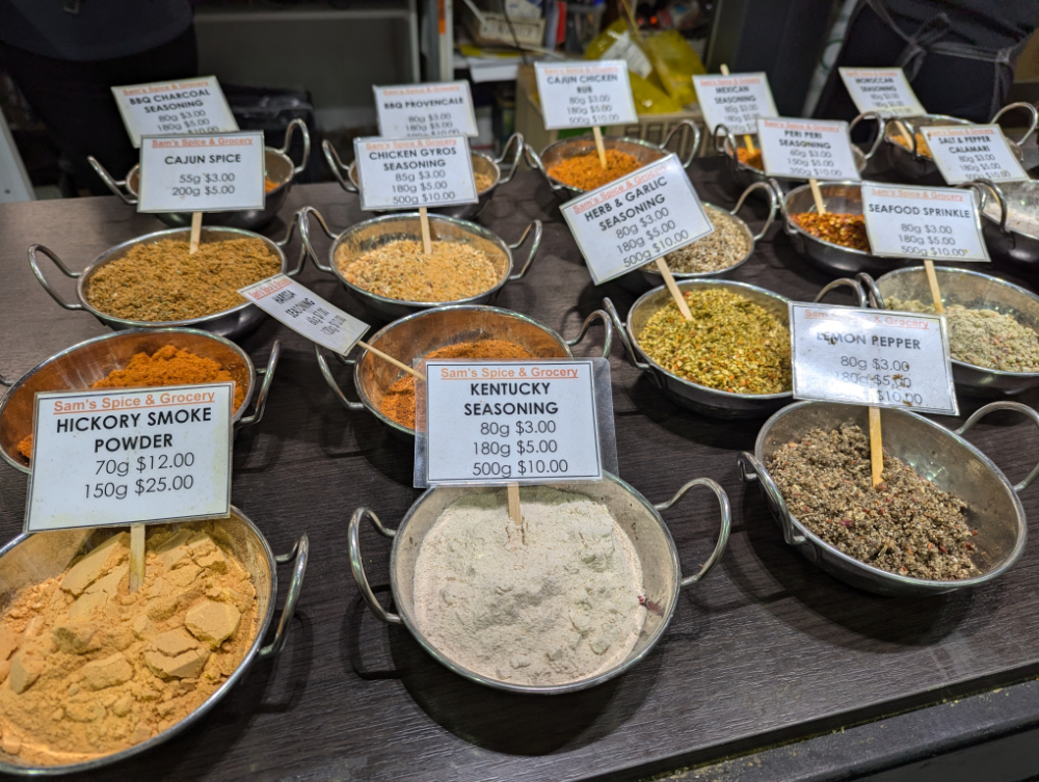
How long is it, the price label card located at 131,456? I need it in millimetres. No need to be exact. Answer: 130 mm.
What's the distance to the metal bowl handle located at 292,594 from the camera position? I need it in millimetres. No need to be exact. Answer: 407 mm.
